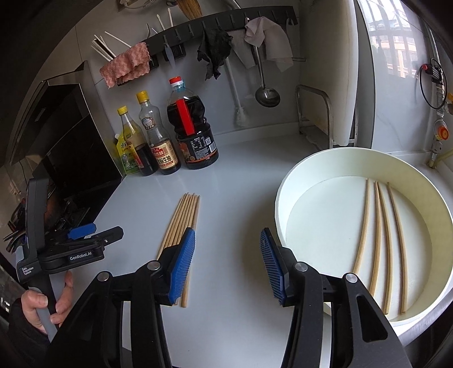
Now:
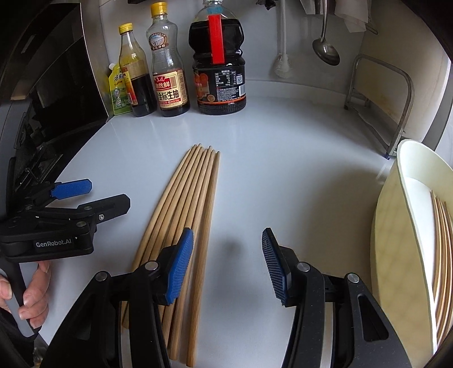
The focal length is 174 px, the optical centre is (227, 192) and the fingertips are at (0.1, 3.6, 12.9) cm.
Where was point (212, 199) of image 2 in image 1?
[194, 228]
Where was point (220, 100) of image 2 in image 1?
[198, 158]
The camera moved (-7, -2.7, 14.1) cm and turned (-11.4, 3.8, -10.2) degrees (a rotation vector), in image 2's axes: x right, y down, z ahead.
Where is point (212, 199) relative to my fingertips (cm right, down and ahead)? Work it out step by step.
In image 1: (194, 228)
Lens distortion: small
With the camera's turn undone = (194, 228) rotated by (11.4, -3.8, 10.2) degrees = (180, 186)
Disparity in x = 180 - 212 = -32 px
Pixels from centre = 180 - 227 = -47 px
Depth = (focal length · move right - pixels from centre · move ahead) / disparity = (174 · (-7) - (-47) · 14.1) / (-32) = (-1218 - (-662.7)) / (-32) = -555.3 / (-32) = 17.4 cm
Right of the camera = (x - centre x) · depth / focal length = (212 - 227) · 17.4 / 174 = -1.5 cm
Down from the camera = (y - centre y) · depth / focal length = (199 - 192) · 17.4 / 174 = 0.7 cm
From the fingertips = (right, down, depth) - fingertips = (-1.5, 0.7, 17.4) - (0.1, 3.6, 12.9) = (-1.6, -2.9, 4.5) cm
Between the fingers? no
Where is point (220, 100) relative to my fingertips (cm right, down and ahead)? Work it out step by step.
In image 1: (198, 158)
Lens distortion: large, but it has little effect on this depth
With the camera's turn undone = (198, 158) rotated by (11.4, -3.8, 10.2) degrees = (194, 113)
Disparity in x = 194 - 220 = -26 px
Pixels from centre = 194 - 227 = -33 px
Depth = (focal length · move right - pixels from centre · move ahead) / disparity = (174 · (-7) - (-33) · 14.1) / (-26) = (-1218 - (-465.3)) / (-26) = -752.7 / (-26) = 29.0 cm
Right of the camera ≈ -1.3 cm
Down from the camera ≈ -17.1 cm
From the fingertips = (right, down, depth) - fingertips = (-1.3, -17.1, 29.0) - (0.1, 3.6, 12.9) = (-1.4, -20.7, 16.1) cm
Between the fingers? no
